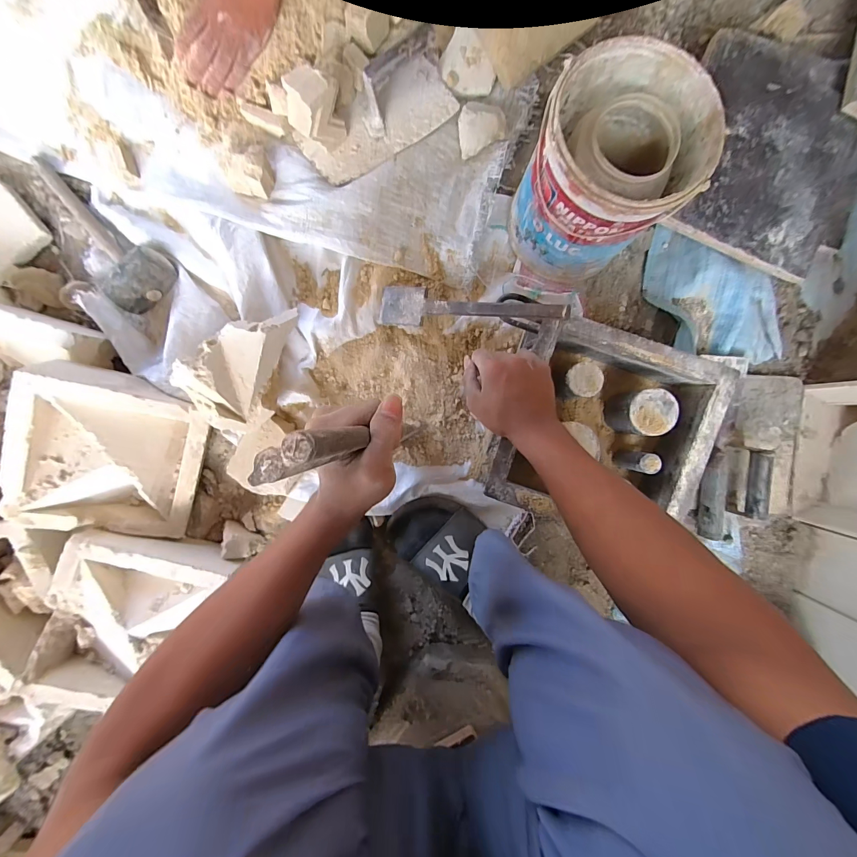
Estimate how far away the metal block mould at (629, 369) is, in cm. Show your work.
Endpoints: (497, 446), (717, 446)
True span ≈ 29.9 cm
Span in pixels = 717 − 497 = 220 px
Focal length ≈ 360 px
Depth = focal length × true span ÷ span in pixels = 360 × 29.9 ÷ 220 = 48.9 cm
